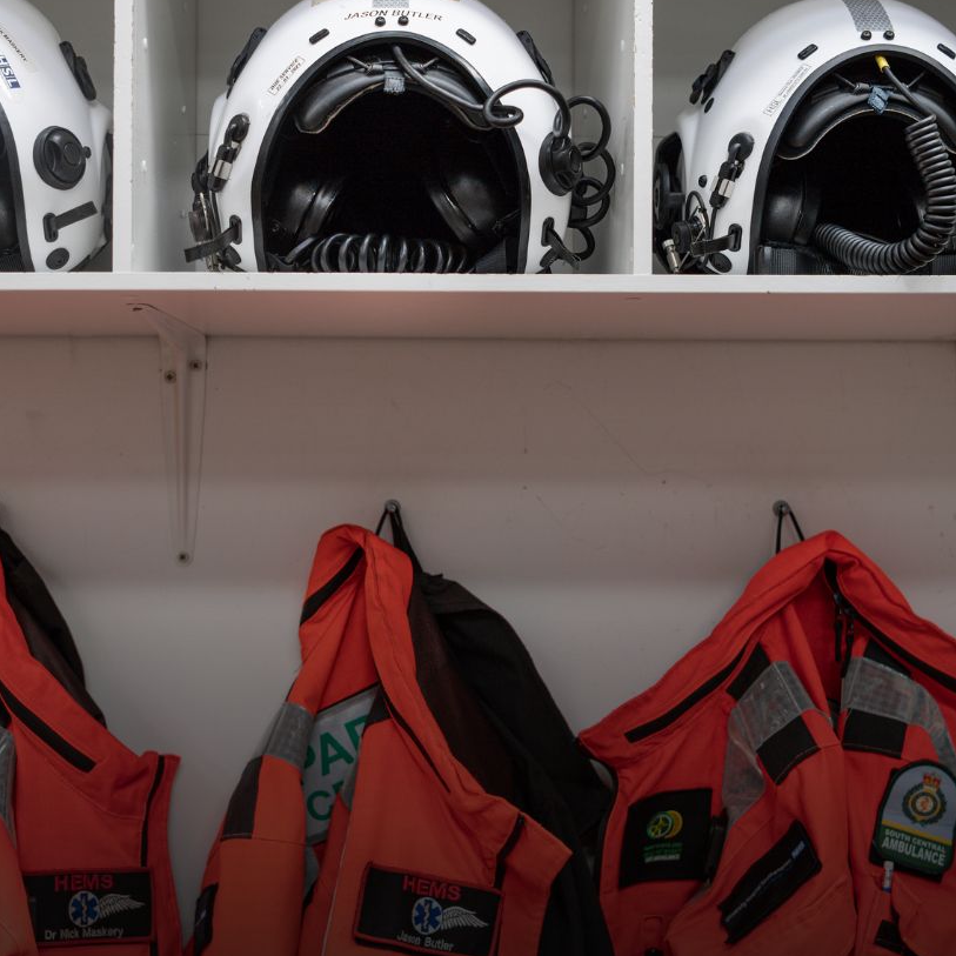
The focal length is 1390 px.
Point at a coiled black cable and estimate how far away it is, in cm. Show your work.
Location: (376, 254)
Opposite edges: (289, 253), (468, 258)
Size in pixels = √((468 - 289)² + (258 - 253)²) = 179 px
Physical size ≈ 11.1 cm
Distance from the camera = focal length × physical size / size in pixels = 1390 × 11.1 / 179 = 86.2 cm
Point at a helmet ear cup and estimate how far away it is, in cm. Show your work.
Location: (667, 187)
Opposite edges: (661, 243), (670, 134)
Size in pixels = √((670 - 661)² + (243 - 134)²) = 109 px
Physical size ≈ 7.3 cm
Distance from the camera = focal length × physical size / size in pixels = 1390 × 7.3 / 109 = 93.1 cm
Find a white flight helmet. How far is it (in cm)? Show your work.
Location: (393, 141)
Opposite edges: (211, 138), (607, 141)
Size in pixels = √((607 - 211)² + (141 - 138)²) = 396 px
Physical size ≈ 24.3 cm
Distance from the camera = focal length × physical size / size in pixels = 1390 × 24.3 / 396 = 85.3 cm
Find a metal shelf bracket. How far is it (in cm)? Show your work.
Location: (180, 419)
Opposite edges: (169, 314), (187, 563)
Size in pixels = √((187 - 169)² + (563 - 314)²) = 250 px
Physical size ≈ 18.4 cm
Distance from the camera = focal length × physical size / size in pixels = 1390 × 18.4 / 250 = 102.3 cm
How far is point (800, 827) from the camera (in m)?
0.909
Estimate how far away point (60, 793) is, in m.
0.932
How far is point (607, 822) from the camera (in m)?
0.970
